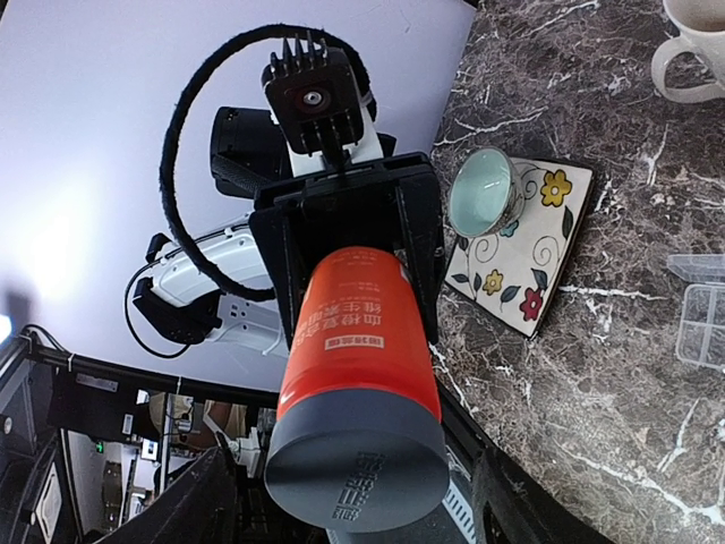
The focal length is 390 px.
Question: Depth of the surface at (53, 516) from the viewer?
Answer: The surface at (53, 516) sits about 3261 mm away.

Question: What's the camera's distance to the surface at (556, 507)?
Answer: 61 mm, roughly.

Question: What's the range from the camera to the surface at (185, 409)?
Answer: It's about 947 mm away.

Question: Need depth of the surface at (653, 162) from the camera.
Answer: I'd say 302 mm.

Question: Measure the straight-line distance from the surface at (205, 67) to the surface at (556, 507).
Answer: About 189 mm apart.

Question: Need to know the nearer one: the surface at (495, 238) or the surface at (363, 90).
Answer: Should be the surface at (363, 90).

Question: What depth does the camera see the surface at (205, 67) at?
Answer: Looks like 142 mm.

